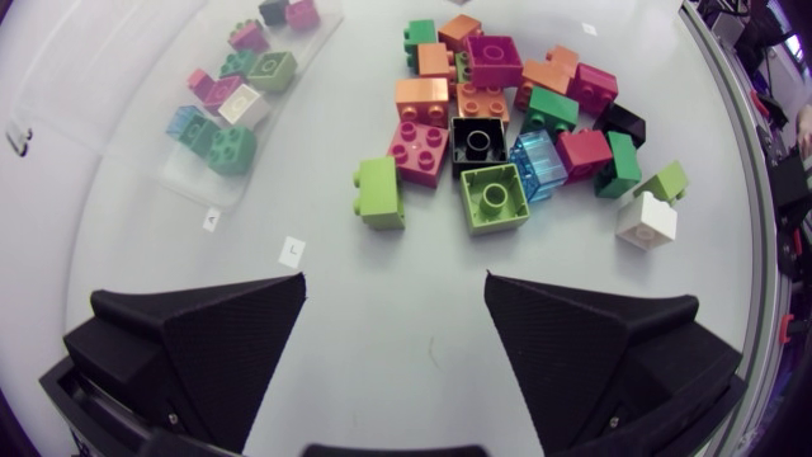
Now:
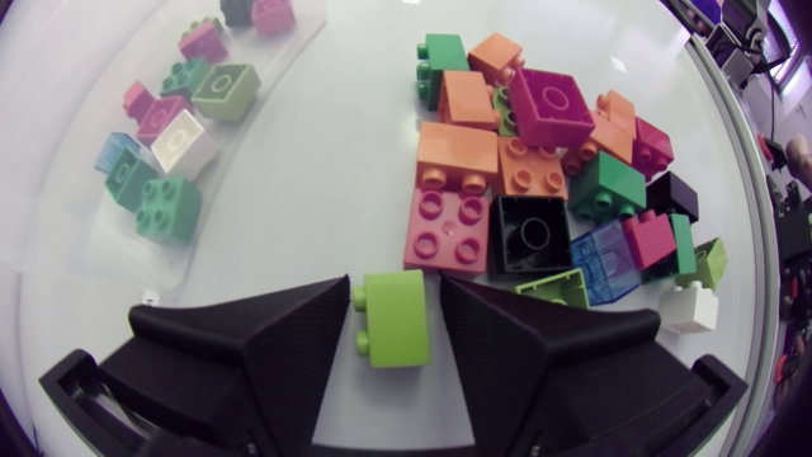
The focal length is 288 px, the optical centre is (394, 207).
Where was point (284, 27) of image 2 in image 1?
[312, 23]
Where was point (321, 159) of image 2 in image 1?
[341, 110]
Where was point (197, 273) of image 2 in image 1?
[252, 191]
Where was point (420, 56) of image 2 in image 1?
[406, 37]
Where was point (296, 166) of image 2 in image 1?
[324, 116]
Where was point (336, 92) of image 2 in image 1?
[352, 67]
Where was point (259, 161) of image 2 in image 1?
[299, 116]
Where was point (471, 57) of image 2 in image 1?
[439, 34]
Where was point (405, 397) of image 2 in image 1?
[391, 263]
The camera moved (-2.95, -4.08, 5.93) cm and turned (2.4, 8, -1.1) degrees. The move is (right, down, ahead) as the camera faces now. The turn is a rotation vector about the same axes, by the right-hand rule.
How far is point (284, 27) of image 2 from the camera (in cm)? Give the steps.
Match in image 1: (312, 23)
Lens distortion: too large to triangulate
Estimated depth: about 14.4 cm
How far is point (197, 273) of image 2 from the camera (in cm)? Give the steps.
Match in image 1: (252, 191)
Lens distortion: too large to triangulate
Estimated depth: about 12.3 cm
